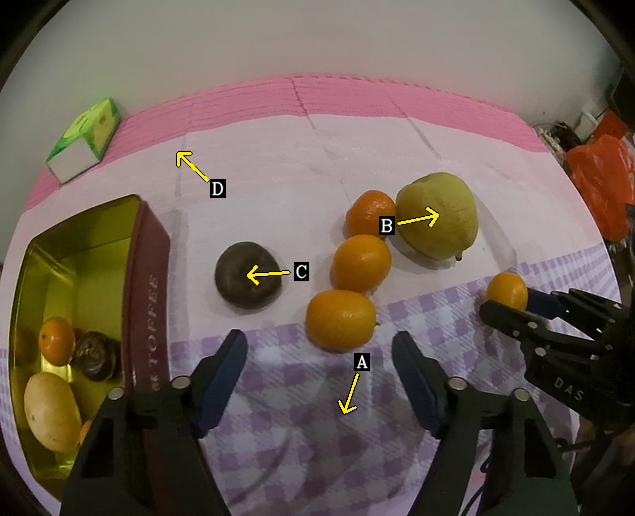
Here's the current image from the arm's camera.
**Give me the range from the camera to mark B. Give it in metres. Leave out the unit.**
0.142

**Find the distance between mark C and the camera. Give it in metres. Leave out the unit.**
0.139

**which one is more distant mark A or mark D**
mark D

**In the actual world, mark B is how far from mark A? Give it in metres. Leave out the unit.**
0.137

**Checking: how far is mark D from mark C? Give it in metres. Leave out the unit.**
0.194

